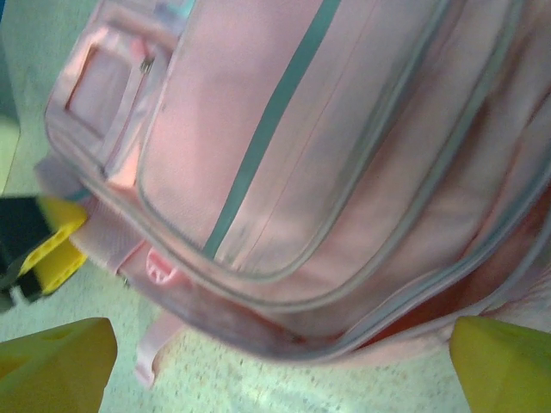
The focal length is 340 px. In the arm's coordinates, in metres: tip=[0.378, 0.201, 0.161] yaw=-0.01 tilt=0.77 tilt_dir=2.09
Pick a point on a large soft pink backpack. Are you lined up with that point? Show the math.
Large soft pink backpack: at (314, 175)
Where the gripper would land, going straight down: (361, 304)
Error right in the image ≈ -0.014 m
Error up in the image ≈ 0.065 m
Image right, in the arm's axes = (cos(yaw), sin(yaw)) = (cos(-0.01), sin(-0.01)) = (1.000, -0.010)
Image up, in the arm's axes = (-sin(yaw), cos(yaw)) = (0.010, 1.000)
Move = error right × image right + error up × image up = -0.014 × (1.000, -0.010) + 0.065 × (0.010, 1.000) = (-0.013, 0.065) m
Goal = tip + move = (0.378, 0.201) + (-0.013, 0.065) = (0.365, 0.266) m
Distance to move = √((-0.013)² + 0.065²) = 0.066 m
Lined up (within 0.02 m)? 0.066 ≥ 0.02, so no
